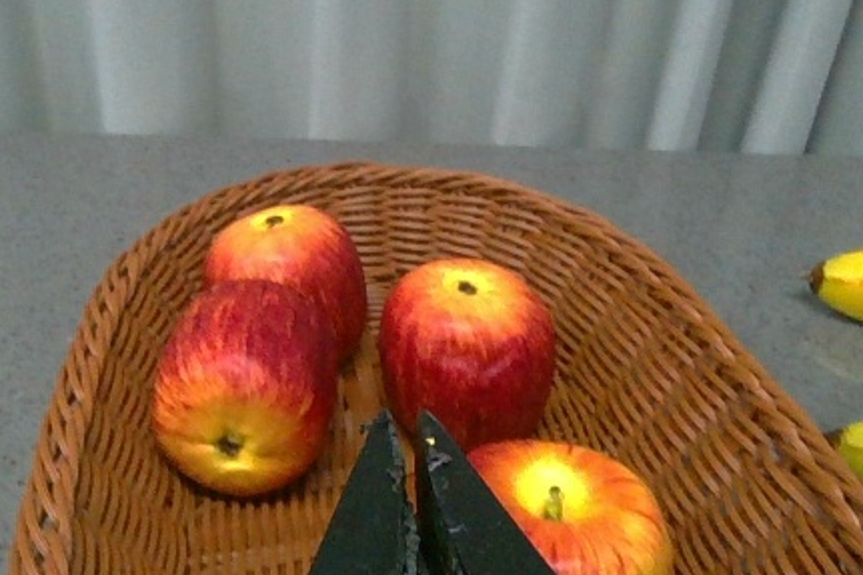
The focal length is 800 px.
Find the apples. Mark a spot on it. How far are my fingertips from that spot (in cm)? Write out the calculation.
Where the fingertips would meet: at (385, 424), depth ≈ 10.2 cm
Apples: at (467, 345), depth ≈ 28.7 cm
Forward = object depth - fingertip depth = 28.7 - 10.2 = 18.5 cm
Right of the fingertips ≈ 4.6 cm
Down from the fingertips ≈ 1.1 cm
Straight-line distance = √(forward² + right² + down²) = √(18.5² + 4.6² + 1.1²) = 19.1 cm
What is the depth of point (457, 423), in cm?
29.0
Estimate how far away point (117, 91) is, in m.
0.621
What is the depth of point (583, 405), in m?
0.338
